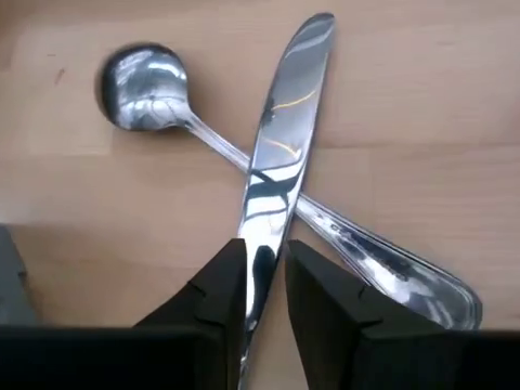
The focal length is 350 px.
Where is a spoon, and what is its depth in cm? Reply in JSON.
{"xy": [143, 77], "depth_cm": 15.1}
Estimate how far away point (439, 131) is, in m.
0.122
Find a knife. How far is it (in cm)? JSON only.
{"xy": [287, 119], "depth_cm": 13.2}
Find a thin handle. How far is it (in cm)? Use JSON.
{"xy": [423, 287], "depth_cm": 11.2}
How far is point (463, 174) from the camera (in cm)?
11.7
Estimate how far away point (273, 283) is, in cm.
12.7
